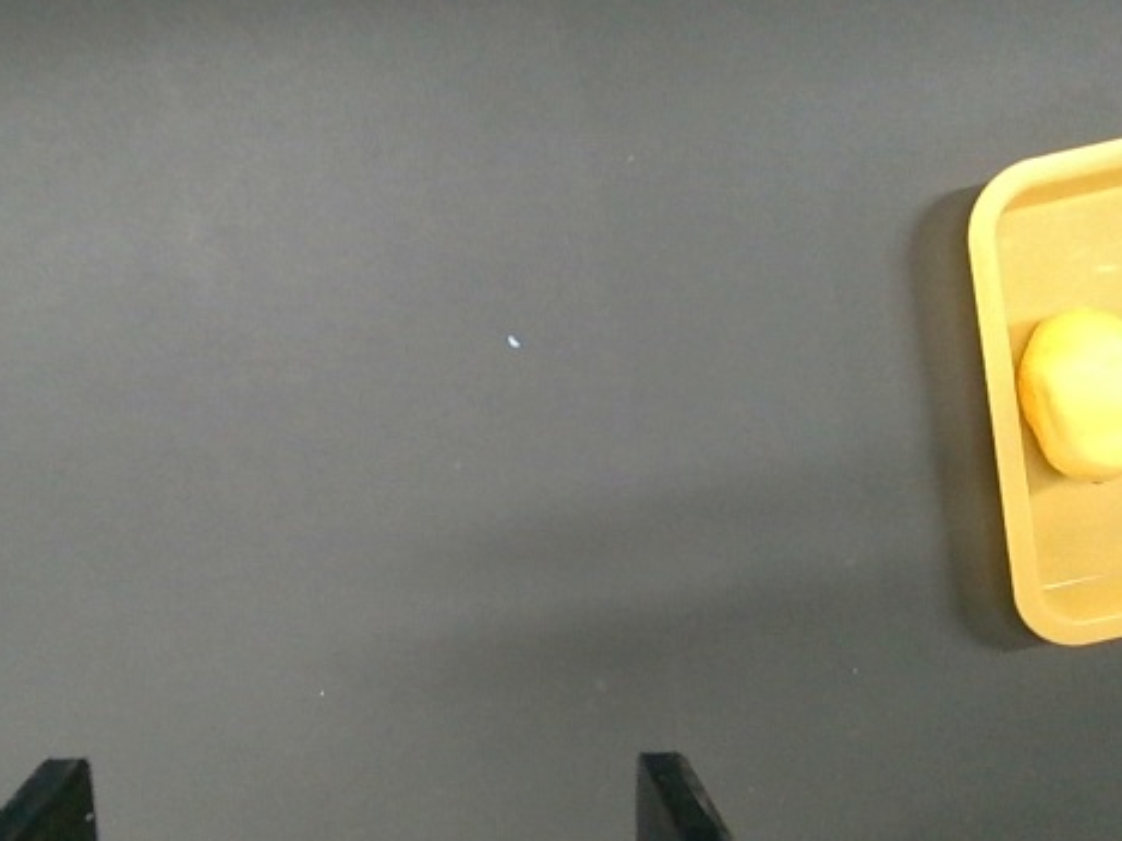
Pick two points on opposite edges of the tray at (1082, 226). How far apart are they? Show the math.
Physical size ≈ 26.4 cm
Opposite edges: (1077, 149), (1077, 645)
Size in the image = 645 - 149 = 496 px
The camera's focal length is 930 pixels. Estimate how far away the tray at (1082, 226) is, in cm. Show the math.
Depth = focal length × physical size / size in the image = 930 × 26.4 / 496 = 49.5 cm
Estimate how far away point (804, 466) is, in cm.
51.7
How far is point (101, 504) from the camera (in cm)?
51.4
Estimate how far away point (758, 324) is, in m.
0.51
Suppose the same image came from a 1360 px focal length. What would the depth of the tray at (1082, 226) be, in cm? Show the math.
Depth = focal length × physical size / size in the image = 1360 × 26.4 / 496 = 72.4 cm
